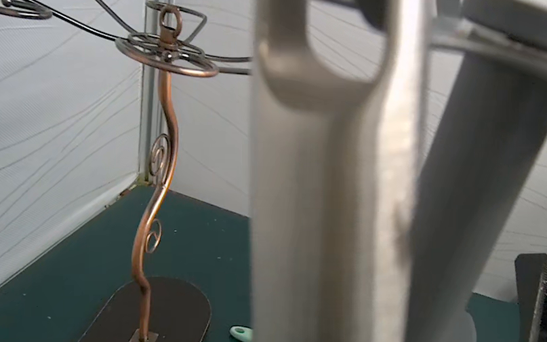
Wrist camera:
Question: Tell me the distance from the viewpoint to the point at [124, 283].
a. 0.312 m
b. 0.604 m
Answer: b. 0.604 m

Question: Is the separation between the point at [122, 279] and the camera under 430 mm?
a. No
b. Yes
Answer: a. No

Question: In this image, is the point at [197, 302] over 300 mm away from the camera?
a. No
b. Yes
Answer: b. Yes

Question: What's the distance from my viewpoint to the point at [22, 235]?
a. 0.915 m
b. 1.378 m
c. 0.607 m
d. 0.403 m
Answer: c. 0.607 m

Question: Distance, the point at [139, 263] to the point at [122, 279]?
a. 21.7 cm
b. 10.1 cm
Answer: a. 21.7 cm

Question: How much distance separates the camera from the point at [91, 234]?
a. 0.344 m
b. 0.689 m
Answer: b. 0.689 m

